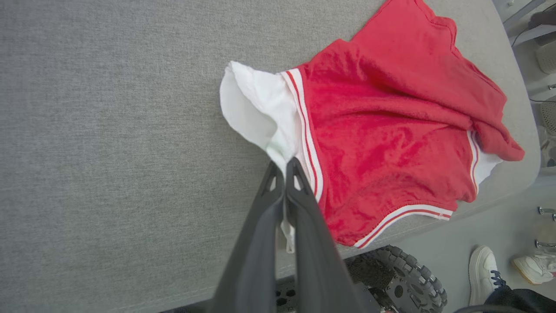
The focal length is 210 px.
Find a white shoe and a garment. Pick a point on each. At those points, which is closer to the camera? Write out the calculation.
White shoe: at (485, 279), depth ≈ 68.0 cm
Garment: at (383, 112), depth ≈ 22.1 cm
Depths: 22.1 < 68.0
Closer to the camera: garment
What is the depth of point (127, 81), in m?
0.153
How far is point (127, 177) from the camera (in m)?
0.150
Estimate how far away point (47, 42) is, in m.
0.138
